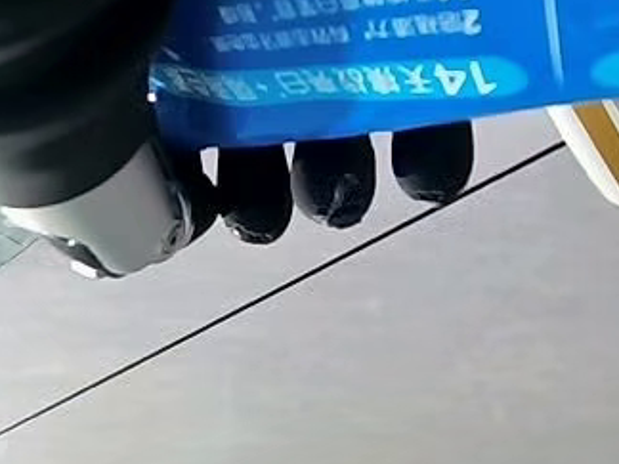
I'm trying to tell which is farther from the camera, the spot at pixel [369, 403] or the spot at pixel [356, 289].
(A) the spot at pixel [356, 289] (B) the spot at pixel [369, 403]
(B) the spot at pixel [369, 403]

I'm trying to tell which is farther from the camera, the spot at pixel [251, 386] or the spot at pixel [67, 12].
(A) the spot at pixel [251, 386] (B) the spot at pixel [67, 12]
(A) the spot at pixel [251, 386]

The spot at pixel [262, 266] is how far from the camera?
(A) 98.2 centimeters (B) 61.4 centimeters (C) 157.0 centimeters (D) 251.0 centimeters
(B) 61.4 centimeters

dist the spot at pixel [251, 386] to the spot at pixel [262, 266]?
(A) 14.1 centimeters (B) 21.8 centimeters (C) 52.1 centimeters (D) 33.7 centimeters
(B) 21.8 centimeters

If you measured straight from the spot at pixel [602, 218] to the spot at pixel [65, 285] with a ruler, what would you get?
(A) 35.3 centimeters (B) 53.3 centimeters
(B) 53.3 centimeters

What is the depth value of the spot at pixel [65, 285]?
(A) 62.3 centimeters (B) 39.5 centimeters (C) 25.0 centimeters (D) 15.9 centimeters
(A) 62.3 centimeters

